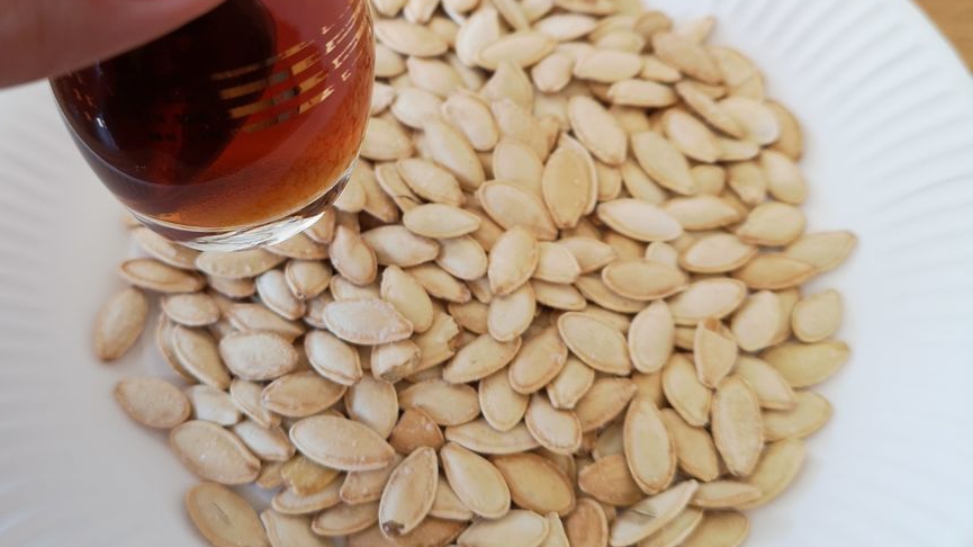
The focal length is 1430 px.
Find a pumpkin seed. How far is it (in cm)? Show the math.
Position in the image: (737, 424)
Edges: (731, 375), (742, 475)
Apparent size = √((742 - 731)² + (475 - 375)²) = 101 px
True size ≈ 1.8 cm
Distance from the camera = focal length × true size / apparent size = 1430 × 1.8 / 101 = 25.5 cm
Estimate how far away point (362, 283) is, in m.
0.267
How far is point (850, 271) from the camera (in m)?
0.278
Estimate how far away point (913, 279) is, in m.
0.271
